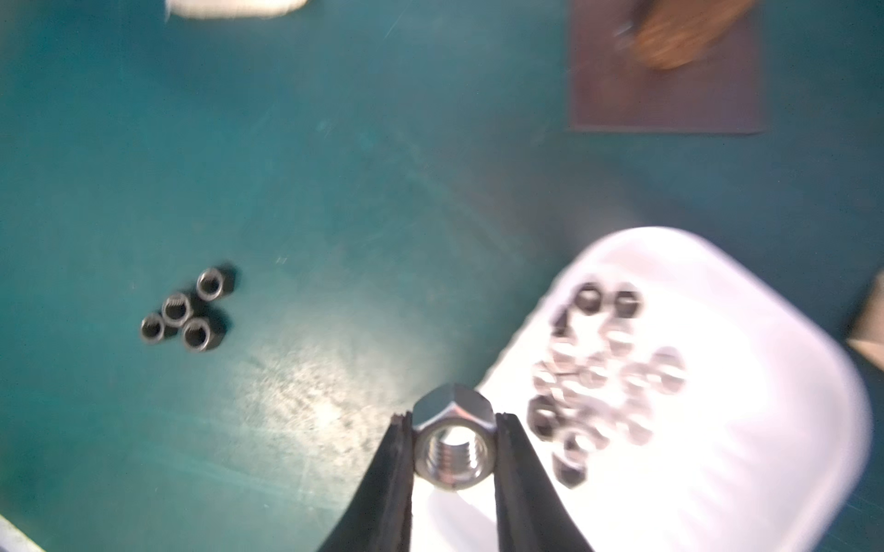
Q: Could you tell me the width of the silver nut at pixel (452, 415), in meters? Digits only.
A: 0.021
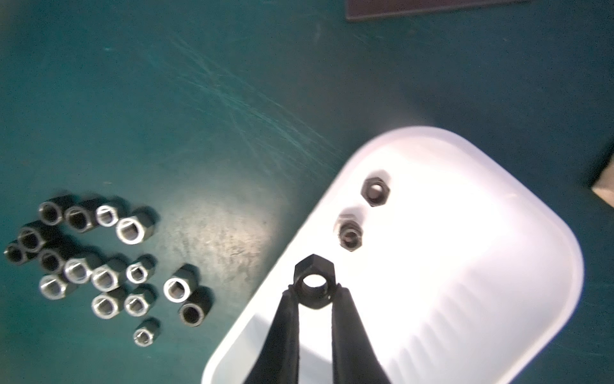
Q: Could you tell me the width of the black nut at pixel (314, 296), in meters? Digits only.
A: 0.018
